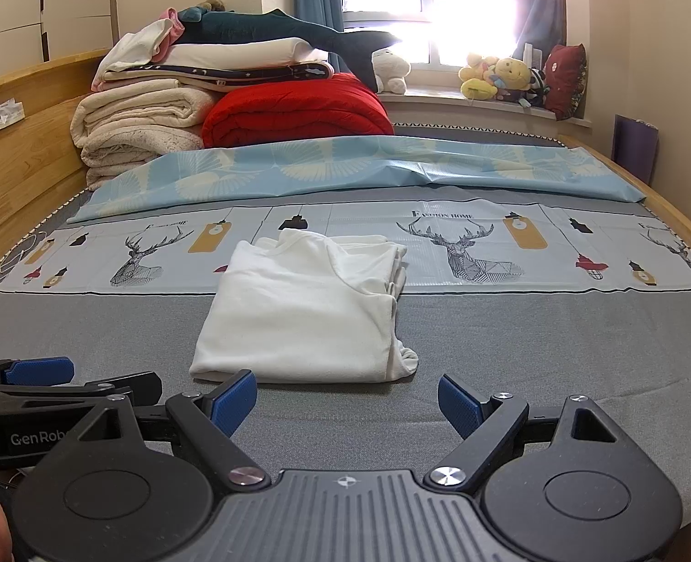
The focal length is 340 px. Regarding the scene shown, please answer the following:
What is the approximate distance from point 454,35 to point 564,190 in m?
1.660

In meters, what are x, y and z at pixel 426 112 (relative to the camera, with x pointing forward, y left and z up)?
(1.303, -0.341, 0.718)

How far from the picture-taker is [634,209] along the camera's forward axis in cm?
69.2

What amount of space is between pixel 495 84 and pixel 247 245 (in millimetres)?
1379

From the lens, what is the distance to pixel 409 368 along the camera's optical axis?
35.3 cm

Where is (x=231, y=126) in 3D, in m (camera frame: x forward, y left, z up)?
(0.909, 0.337, 0.463)

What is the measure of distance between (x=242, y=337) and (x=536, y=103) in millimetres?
1619

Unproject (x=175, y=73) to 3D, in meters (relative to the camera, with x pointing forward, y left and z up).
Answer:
(0.889, 0.565, 0.698)

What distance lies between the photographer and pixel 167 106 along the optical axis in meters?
0.920

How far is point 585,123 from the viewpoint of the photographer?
1172 millimetres

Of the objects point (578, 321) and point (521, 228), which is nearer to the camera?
point (578, 321)

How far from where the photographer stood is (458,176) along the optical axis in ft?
2.575

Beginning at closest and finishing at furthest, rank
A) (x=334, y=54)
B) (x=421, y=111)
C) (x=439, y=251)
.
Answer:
(x=439, y=251) < (x=334, y=54) < (x=421, y=111)

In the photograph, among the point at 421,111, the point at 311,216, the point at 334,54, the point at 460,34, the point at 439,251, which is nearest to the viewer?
the point at 439,251

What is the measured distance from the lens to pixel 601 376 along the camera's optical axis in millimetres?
315

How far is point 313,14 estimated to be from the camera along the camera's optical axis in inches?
59.51

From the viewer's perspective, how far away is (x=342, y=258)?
483 millimetres

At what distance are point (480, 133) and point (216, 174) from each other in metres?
1.032

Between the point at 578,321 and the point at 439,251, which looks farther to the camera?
the point at 439,251

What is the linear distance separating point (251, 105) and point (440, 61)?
1636 millimetres

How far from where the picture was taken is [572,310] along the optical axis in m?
0.414

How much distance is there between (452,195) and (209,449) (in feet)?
2.513

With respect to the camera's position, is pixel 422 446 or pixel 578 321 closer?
pixel 422 446
